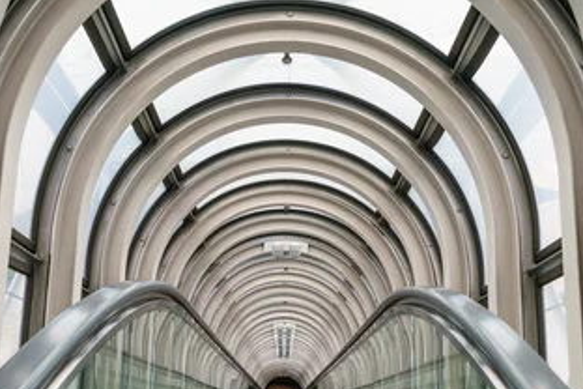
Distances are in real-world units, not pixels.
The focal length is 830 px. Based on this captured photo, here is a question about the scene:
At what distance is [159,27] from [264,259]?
16.7 metres

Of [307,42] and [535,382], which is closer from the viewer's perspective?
[535,382]

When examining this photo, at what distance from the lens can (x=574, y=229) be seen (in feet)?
24.7

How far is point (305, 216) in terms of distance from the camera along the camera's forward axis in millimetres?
22486

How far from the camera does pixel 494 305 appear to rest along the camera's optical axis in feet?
36.5

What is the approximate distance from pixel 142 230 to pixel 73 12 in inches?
343

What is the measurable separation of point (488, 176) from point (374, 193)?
6.25 m

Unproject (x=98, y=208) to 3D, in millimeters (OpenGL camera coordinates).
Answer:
(-3187, -238, -13655)

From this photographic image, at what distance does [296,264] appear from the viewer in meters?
28.5

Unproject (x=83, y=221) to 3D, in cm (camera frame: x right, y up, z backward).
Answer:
(-276, -36, -1095)

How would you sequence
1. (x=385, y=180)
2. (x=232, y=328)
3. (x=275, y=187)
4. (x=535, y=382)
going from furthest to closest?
(x=232, y=328)
(x=275, y=187)
(x=385, y=180)
(x=535, y=382)

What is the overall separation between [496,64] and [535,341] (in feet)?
11.7

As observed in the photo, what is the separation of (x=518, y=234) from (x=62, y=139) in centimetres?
613

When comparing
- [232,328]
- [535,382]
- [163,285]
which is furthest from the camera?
[232,328]

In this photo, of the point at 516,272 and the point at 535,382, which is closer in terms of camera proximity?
the point at 535,382

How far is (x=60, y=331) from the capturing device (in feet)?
9.05

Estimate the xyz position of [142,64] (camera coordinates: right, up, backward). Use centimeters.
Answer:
(-197, 170, -1113)

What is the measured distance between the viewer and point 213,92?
46.4 feet

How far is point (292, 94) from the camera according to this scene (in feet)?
47.1

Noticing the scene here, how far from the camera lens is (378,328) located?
8.27 m

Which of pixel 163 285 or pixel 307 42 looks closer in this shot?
pixel 163 285

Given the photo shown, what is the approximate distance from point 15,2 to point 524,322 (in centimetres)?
711

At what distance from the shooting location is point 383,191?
673 inches
